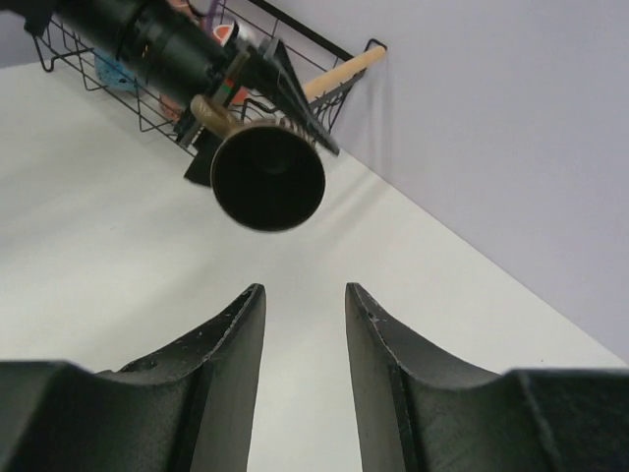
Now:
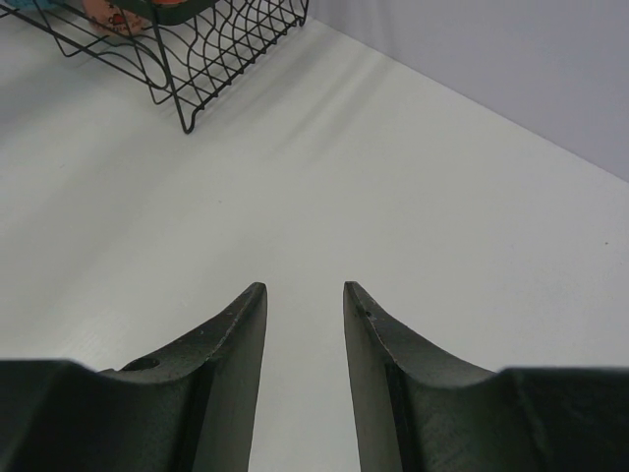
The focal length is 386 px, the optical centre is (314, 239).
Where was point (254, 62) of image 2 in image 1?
hidden
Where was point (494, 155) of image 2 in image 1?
[462, 272]
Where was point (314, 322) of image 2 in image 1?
[313, 387]
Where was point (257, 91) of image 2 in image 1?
hidden
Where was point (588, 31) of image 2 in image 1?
[535, 197]
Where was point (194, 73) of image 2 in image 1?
hidden
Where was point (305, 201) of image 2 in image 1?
[313, 284]
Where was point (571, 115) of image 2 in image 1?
[521, 251]
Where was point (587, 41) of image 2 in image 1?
[534, 203]
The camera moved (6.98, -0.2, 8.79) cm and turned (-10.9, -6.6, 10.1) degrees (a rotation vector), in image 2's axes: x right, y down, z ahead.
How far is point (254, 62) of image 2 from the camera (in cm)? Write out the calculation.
In image 1: hidden, so can't triangulate
Depth ≈ 51.8 cm
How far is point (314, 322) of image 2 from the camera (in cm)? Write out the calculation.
In image 1: (313, 387)
Lens distortion: small
With the camera's turn undone = (313, 387) rotated by (10.9, 6.6, -10.1) degrees = (375, 303)
Parallax in x = 375 − 314 = 61 px
Pixels from centre = 375 − 314 = 61 px
Depth = (focal length × move right − pixels from centre × move ahead) ÷ parallax = (386 × 6.98 − 61 × 8.79) ÷ 61 = (2694.28 − 536.19) ÷ 61 = 2158.09 ÷ 61 = 35.4 cm
